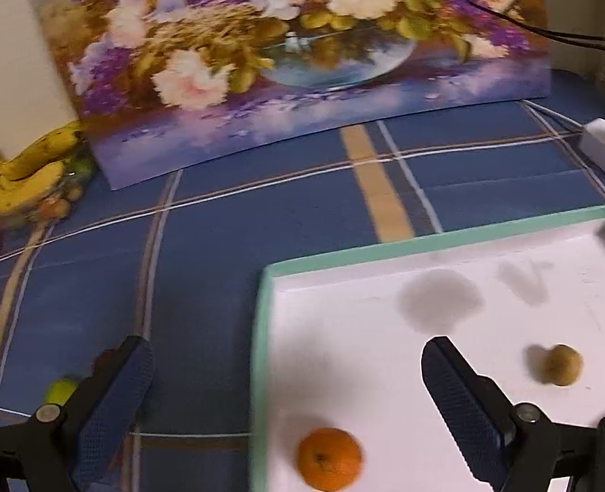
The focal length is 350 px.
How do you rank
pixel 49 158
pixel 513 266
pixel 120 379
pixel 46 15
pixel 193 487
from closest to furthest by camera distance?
pixel 120 379 → pixel 193 487 → pixel 513 266 → pixel 46 15 → pixel 49 158

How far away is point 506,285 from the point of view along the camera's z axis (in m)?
0.22

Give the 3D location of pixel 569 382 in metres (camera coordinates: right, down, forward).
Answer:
(0.160, 0.080, 0.151)

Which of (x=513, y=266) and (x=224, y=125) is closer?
(x=513, y=266)

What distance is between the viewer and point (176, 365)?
0.23m

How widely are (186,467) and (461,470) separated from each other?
6.55 inches

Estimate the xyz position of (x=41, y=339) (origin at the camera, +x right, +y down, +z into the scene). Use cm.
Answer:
(-25.7, 9.4, 26.8)

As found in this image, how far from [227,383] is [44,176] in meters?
0.37

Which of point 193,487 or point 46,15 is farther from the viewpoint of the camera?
point 46,15

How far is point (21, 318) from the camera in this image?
29.1 centimetres

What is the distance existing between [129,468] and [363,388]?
0.17 metres

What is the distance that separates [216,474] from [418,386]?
13.4cm

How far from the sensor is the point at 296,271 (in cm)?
23.5

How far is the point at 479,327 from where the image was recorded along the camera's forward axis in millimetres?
203

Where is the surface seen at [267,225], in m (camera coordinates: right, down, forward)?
(-0.030, -0.017, 0.297)

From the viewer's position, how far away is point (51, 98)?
14.65 inches

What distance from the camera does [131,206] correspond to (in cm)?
36.4

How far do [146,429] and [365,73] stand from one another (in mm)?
382

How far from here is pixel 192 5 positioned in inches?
11.02

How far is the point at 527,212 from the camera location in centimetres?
24.9

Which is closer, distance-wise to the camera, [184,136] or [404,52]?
[404,52]

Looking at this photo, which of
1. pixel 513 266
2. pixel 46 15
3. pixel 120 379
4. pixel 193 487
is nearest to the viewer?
pixel 120 379

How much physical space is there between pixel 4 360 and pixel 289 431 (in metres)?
0.32
